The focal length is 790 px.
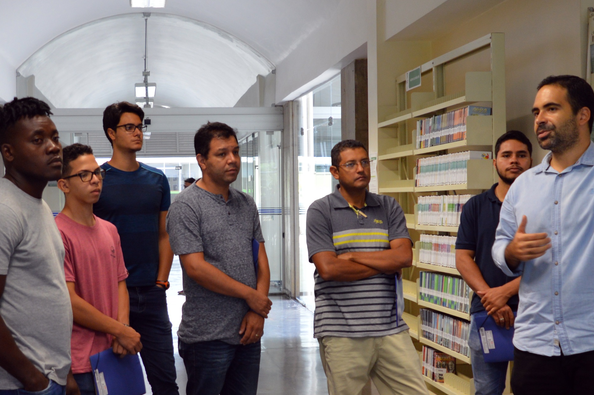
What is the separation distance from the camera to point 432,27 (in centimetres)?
638

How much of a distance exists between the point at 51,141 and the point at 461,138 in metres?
3.24

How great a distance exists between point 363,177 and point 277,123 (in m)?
8.43

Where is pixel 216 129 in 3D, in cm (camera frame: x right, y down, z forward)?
(-36, -30, 355)

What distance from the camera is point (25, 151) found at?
2217 mm

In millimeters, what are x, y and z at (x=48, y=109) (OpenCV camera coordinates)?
(-755, -267, 2378)

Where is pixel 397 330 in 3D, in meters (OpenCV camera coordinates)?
(0.45, 0.61, 3.66)

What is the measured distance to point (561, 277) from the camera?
9.11ft

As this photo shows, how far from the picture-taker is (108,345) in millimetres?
3049

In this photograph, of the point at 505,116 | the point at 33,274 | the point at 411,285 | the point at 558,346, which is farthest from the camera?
the point at 411,285

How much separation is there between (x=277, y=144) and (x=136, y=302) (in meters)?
8.28

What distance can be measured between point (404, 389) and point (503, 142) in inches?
51.8

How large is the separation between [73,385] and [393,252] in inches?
65.7

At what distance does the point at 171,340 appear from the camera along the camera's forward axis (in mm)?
3765

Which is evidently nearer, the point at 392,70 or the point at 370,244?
the point at 370,244

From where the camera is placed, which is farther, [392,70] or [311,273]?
[311,273]

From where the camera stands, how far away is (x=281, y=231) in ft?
39.9

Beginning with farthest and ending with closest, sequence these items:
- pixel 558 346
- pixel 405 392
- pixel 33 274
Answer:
pixel 405 392
pixel 558 346
pixel 33 274

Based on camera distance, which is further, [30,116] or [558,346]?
[558,346]

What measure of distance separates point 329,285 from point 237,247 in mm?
476

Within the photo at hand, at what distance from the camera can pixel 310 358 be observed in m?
7.53

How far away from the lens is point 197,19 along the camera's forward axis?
12.1m

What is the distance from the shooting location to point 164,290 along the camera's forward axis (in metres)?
4.09
